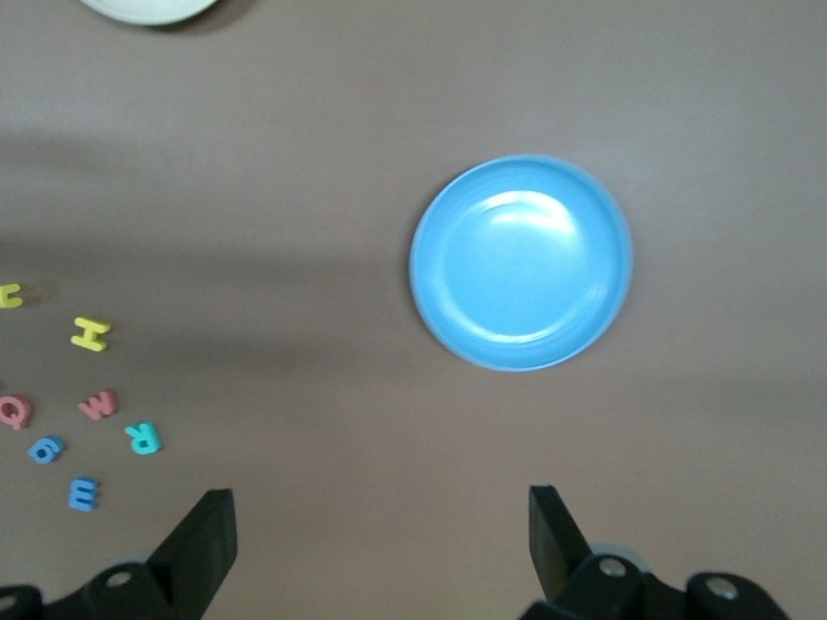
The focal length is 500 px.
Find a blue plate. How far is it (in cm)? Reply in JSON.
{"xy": [521, 252], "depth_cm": 47.6}
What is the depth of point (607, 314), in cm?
46.6
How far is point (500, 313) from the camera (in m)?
0.49
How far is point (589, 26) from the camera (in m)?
0.44
